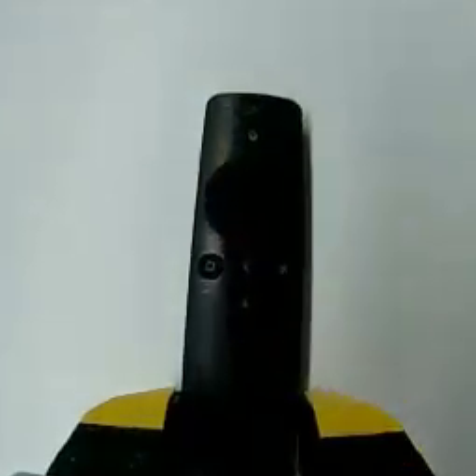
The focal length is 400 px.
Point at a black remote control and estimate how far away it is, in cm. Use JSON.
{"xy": [238, 398], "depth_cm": 10.1}
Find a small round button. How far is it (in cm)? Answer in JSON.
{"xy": [210, 266], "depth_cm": 11.5}
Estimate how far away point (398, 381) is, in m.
0.121
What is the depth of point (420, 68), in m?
0.167
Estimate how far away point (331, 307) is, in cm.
13.1
